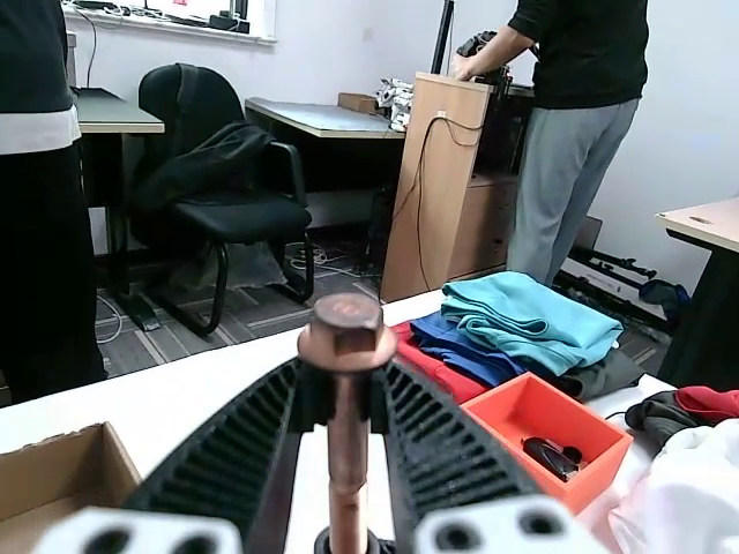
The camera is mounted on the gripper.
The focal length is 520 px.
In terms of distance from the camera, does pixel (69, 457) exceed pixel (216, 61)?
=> no
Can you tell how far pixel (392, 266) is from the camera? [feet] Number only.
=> 7.0
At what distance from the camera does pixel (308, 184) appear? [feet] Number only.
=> 7.5
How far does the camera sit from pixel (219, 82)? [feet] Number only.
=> 6.4
